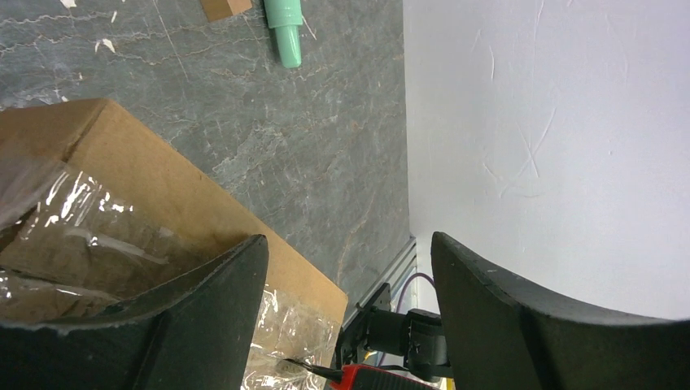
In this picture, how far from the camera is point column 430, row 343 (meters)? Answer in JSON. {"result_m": 0.480}
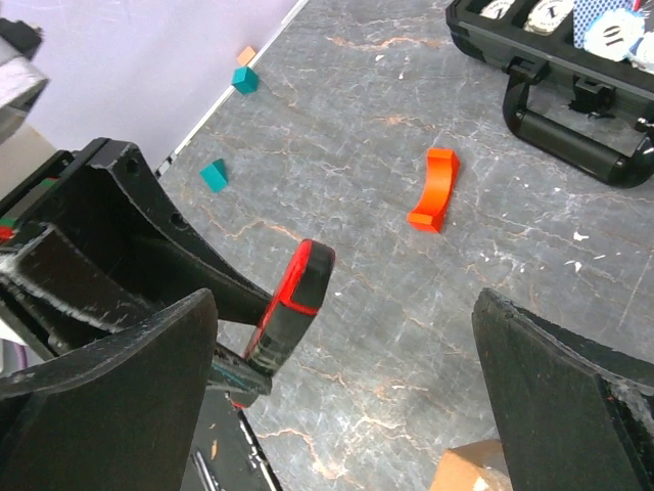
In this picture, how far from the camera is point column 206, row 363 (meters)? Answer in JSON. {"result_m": 0.139}
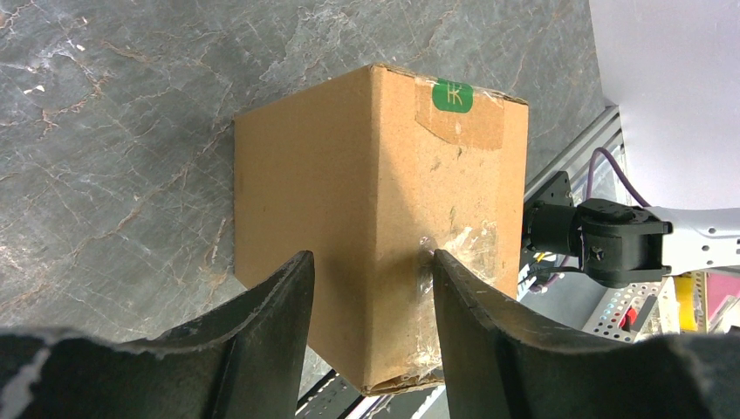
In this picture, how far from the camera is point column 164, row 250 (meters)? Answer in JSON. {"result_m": 0.252}
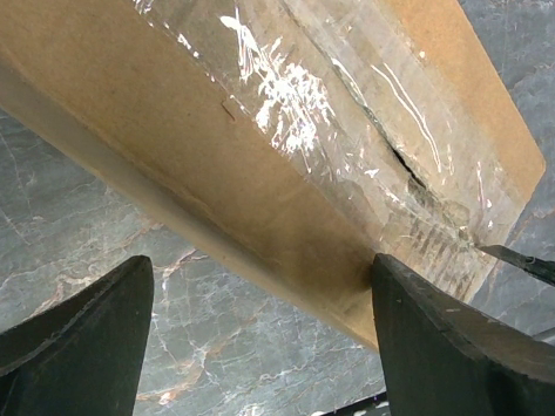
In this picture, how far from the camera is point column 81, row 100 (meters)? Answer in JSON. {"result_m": 0.092}
